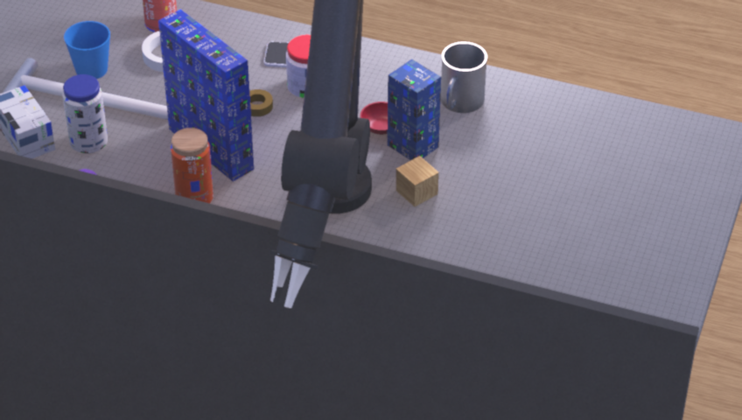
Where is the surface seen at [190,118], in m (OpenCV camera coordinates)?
(-0.336, -0.170, 3.537)

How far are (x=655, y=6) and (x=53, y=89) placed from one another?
1887mm

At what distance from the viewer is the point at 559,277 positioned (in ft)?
11.000

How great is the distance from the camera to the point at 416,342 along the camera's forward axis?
10.789ft

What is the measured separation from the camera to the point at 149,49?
3.765 meters

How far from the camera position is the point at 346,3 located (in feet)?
10.347

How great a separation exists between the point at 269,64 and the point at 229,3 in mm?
1246

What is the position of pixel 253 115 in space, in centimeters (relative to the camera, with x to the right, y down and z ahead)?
(-22.6, -18.2, 365.5)

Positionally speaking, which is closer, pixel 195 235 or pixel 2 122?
pixel 195 235

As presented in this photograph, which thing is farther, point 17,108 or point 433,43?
point 433,43

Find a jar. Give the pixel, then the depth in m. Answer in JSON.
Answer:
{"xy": [85, 114], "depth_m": 3.508}

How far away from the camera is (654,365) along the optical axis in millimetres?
3122

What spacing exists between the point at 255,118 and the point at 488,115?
447 millimetres

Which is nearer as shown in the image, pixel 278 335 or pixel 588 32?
pixel 278 335

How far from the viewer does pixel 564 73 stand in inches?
187.83

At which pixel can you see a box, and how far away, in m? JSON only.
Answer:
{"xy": [413, 110], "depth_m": 3.478}

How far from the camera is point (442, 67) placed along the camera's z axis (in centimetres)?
363.2

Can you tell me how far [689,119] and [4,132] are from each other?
4.279 feet

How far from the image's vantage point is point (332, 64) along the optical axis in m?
3.119
